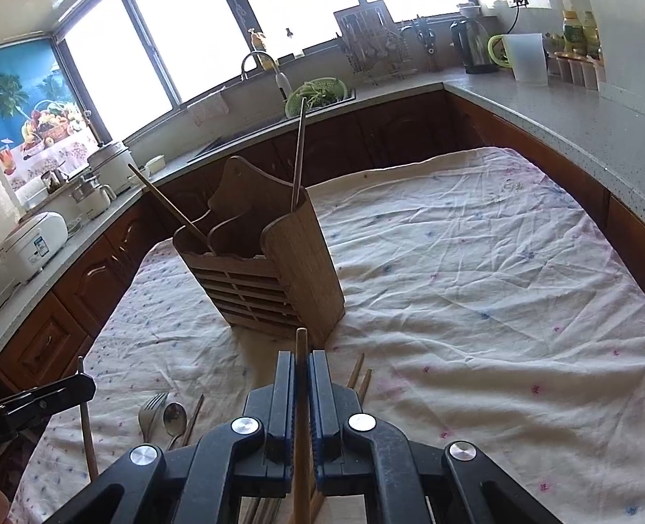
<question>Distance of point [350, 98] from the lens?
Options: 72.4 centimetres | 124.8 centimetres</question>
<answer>124.8 centimetres</answer>
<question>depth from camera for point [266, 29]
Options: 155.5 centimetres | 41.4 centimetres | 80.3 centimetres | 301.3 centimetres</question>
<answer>155.5 centimetres</answer>
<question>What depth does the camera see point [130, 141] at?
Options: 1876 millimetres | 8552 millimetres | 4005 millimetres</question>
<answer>1876 millimetres</answer>
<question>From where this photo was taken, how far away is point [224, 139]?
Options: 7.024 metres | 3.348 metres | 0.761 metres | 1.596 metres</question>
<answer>1.596 metres</answer>
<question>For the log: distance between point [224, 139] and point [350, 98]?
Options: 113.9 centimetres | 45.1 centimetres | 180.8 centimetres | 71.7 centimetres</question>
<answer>71.7 centimetres</answer>
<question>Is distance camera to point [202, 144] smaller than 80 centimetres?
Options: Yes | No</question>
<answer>No</answer>
